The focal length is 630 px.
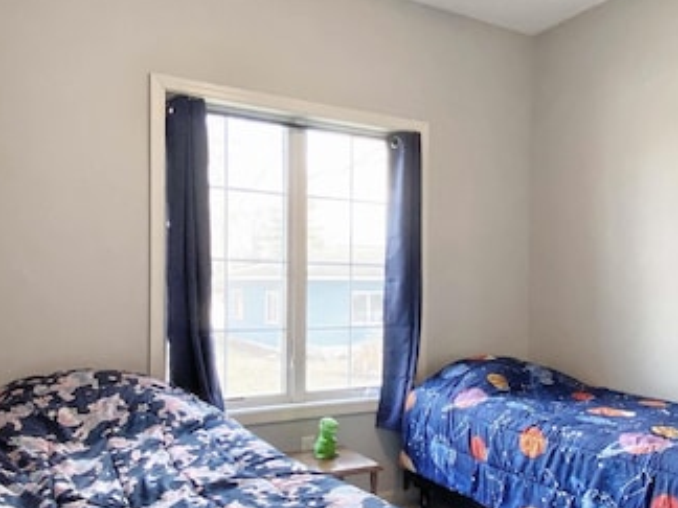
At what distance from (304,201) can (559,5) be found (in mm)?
1886

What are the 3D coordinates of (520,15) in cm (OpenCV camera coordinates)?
(109, -140, 387)

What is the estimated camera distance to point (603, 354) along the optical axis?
3.53 meters

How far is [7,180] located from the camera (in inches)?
106

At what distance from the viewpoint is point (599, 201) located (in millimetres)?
3644

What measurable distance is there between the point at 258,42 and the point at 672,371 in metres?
2.70

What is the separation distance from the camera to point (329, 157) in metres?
3.48

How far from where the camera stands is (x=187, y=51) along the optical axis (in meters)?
3.10

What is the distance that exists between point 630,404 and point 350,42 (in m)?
2.38

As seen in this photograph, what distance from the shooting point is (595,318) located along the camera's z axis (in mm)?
3596

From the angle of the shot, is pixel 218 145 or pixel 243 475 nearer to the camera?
pixel 243 475

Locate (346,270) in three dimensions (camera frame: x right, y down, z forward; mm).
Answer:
(46, 105, 3498)

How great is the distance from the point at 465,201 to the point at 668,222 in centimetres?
112

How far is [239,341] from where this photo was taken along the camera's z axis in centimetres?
319

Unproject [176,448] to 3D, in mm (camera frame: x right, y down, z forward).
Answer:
(-547, 664, 2080)

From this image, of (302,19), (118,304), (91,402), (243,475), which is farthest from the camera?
(302,19)

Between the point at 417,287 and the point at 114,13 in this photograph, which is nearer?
the point at 114,13

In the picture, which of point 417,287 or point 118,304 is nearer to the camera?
point 118,304

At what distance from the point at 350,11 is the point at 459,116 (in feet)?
2.87

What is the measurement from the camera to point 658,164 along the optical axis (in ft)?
11.0

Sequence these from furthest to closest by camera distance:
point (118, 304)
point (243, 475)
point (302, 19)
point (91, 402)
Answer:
point (302, 19)
point (118, 304)
point (91, 402)
point (243, 475)

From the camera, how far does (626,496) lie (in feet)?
7.07

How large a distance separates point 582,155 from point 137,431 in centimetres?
293
